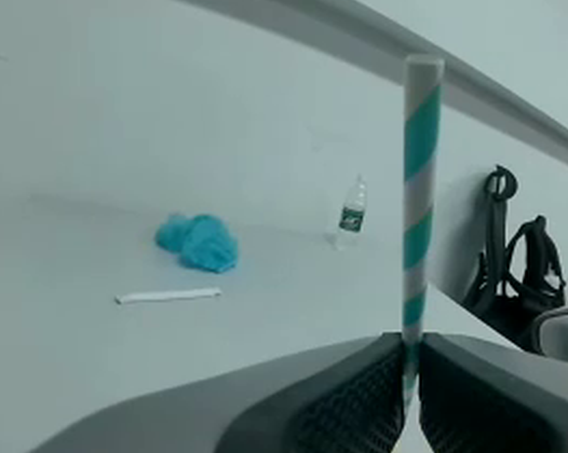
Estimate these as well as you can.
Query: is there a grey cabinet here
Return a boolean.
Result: false
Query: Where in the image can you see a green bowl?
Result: not visible
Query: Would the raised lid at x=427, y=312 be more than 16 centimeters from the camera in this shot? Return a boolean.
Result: not found
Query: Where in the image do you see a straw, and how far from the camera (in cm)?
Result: x=415, y=201, 7.5 centimeters
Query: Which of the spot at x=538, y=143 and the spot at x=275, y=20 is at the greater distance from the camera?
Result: spot at x=538, y=143
